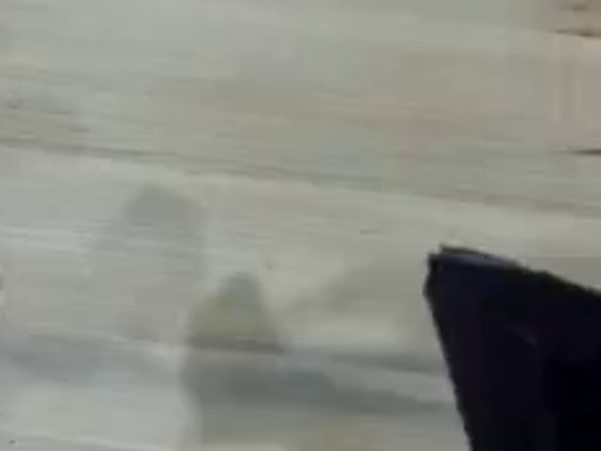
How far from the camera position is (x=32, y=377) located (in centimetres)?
47.6

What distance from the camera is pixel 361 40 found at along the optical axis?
0.494m

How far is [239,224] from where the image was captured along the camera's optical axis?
48.5 centimetres

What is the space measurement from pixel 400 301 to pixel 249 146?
110 mm

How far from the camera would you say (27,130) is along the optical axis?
485 mm

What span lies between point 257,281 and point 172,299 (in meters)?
0.045

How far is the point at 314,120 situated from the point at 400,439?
166mm

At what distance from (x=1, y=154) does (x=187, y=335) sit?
136 millimetres

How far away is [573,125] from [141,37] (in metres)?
0.226

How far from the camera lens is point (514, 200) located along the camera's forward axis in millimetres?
491

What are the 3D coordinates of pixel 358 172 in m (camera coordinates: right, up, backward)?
(0.029, 0.027, -0.489)

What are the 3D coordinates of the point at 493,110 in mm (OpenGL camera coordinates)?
(97, 59, -494)

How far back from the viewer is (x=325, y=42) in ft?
1.620

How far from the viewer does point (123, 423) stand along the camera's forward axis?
0.476m

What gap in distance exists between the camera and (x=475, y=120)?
1.620 ft

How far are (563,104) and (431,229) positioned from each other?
9.2cm

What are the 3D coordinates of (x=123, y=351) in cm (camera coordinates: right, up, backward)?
(-9.1, -6.4, -47.8)

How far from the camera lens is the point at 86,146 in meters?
0.485
